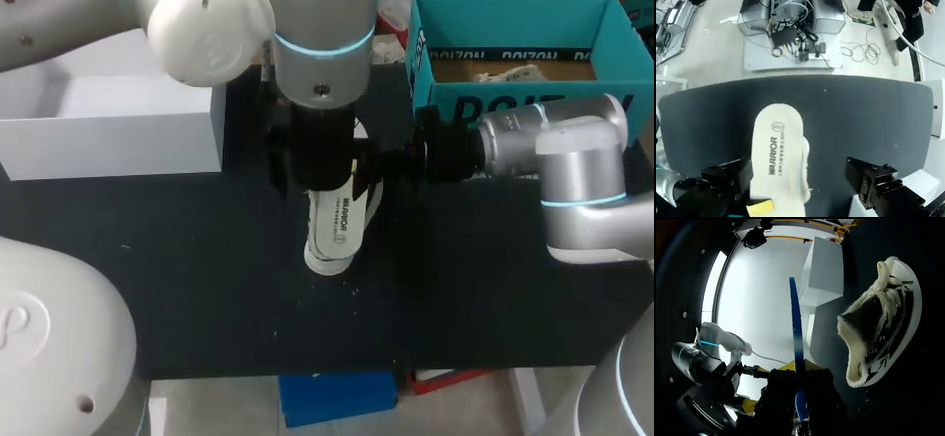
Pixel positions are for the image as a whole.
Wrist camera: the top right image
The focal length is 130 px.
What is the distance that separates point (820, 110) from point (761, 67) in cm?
81.5

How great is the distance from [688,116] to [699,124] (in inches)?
2.28

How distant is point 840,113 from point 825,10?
0.839 m

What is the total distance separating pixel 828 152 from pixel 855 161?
9.49 inches

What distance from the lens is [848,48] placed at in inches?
42.15

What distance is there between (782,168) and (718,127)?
0.261 m

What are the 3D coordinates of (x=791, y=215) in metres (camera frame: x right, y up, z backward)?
(-0.013, -0.162, -0.147)

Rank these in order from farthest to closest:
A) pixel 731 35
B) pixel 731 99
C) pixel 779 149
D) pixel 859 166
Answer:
pixel 731 35
pixel 731 99
pixel 779 149
pixel 859 166

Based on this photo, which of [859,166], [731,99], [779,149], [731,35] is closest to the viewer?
[859,166]

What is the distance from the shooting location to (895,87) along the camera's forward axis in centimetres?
32.4

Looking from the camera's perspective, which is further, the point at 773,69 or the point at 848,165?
the point at 773,69

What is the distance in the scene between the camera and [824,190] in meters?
0.331

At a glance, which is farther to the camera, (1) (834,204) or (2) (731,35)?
(2) (731,35)

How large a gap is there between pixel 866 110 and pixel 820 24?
31.41 inches

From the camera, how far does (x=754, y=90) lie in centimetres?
31.0

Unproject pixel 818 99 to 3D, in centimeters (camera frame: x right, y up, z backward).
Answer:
(4.6, 2.2, -31.6)

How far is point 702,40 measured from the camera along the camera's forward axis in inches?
38.45

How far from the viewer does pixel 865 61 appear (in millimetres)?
1086

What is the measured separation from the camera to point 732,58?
1.006 metres

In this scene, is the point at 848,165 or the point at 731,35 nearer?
the point at 848,165

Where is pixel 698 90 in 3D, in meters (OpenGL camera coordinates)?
(-0.312, 0.058, -0.305)

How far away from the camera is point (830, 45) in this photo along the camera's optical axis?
961 millimetres

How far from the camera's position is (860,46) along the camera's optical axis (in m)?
1.078
